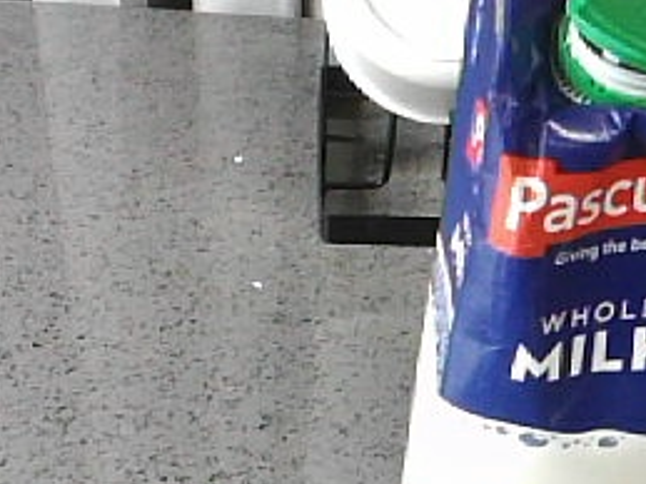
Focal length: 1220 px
What's the z-distance of the spot at (619, 118) from the camera (cm)?
=> 23 cm
how about the spot at (497, 200), is it farther than 30 cm from the camera
=> no
How far is the spot at (255, 367) from me, looking through this camera (cm)?
=> 44 cm
Which one is closer to the lens, the spot at (485, 165) or the spot at (268, 98), in this image?
=> the spot at (485, 165)
Check which of the spot at (8, 345) and the spot at (574, 58) is farther from the camera.
=> the spot at (8, 345)
Measure the straight-line distance from the spot at (268, 98) to the spot at (497, 200). In cm, please.
=> 38 cm
What is the true 3D distance from the spot at (574, 58) to the spot at (485, 165) (cm)?
=> 3 cm
Estimate the true distance between the spot at (8, 345) and the spot at (255, 367). In cm, please.
=> 9 cm
